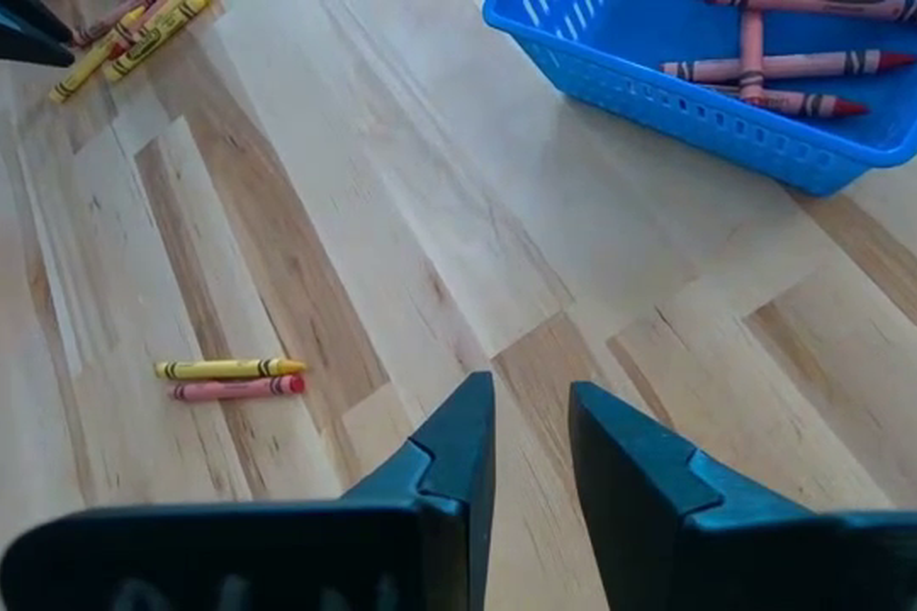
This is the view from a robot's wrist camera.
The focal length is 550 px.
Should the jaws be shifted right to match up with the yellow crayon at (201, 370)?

no

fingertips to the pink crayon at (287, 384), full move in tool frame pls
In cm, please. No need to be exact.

11 cm left, then 7 cm down, then 14 cm forward

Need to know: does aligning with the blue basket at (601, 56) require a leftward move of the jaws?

no

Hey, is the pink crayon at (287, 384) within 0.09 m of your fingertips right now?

no

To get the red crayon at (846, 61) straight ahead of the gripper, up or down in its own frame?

up

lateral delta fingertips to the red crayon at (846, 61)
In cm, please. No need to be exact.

12 cm right

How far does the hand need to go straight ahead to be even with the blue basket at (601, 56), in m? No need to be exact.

0.11 m

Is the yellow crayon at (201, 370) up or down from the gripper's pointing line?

down

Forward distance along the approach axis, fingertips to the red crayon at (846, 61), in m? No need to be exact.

0.13 m

